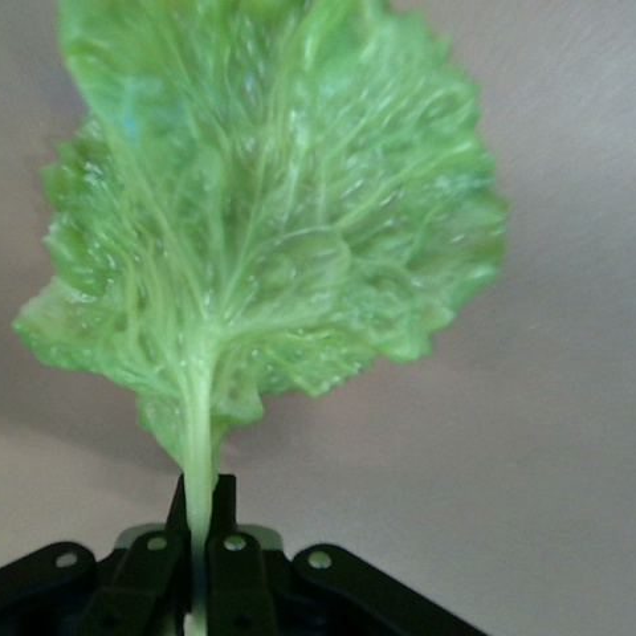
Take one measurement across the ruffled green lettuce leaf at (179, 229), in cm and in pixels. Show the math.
Actual size ~ 11.9 cm
Opposite edges: (34, 352), (423, 24)
Apparent size = sqrt((423 - 34)**2 + (352 - 24)**2) = 509 px
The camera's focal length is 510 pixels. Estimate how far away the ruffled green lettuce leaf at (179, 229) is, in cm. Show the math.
Distance = focal length * actual size / apparent size = 510 * 11.9 / 509 = 11.9 cm
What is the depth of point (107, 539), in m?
0.20
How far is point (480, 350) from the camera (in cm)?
14.4
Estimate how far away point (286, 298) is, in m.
0.12
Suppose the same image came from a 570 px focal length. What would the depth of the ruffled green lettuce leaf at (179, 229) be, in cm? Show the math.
Distance = focal length * actual size / apparent size = 570 * 11.9 / 509 = 13.3 cm
